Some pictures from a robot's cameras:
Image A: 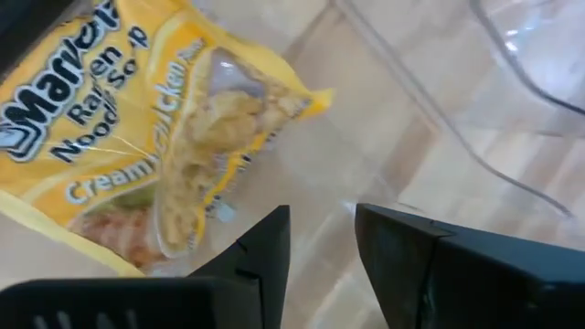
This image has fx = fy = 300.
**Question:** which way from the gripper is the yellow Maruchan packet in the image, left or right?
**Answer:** Left.

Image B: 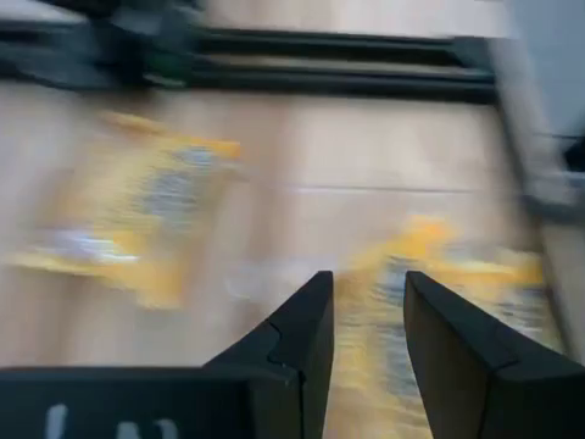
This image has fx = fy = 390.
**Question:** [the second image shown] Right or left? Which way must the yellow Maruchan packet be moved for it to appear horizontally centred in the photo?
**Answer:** Right.

